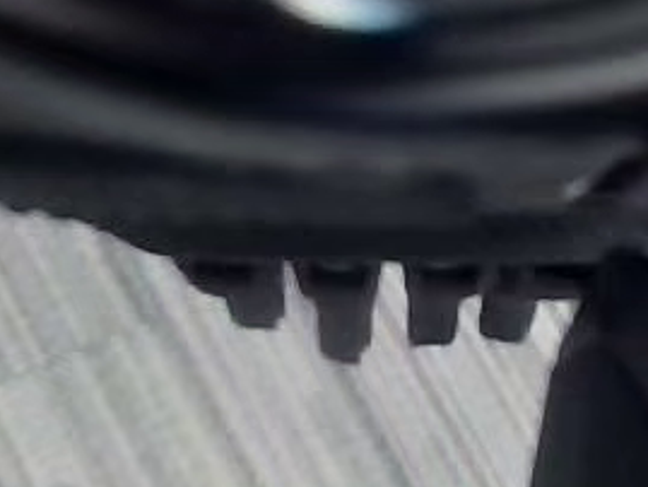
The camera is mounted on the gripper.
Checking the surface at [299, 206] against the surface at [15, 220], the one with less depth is the surface at [299, 206].
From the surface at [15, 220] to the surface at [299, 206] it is 24 in.
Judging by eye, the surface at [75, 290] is 24 in from the camera.
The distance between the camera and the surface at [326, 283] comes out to 4 in.
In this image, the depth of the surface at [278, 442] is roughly 24 in.
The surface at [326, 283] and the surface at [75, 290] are 22 in apart.
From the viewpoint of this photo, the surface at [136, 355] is 24 in away.
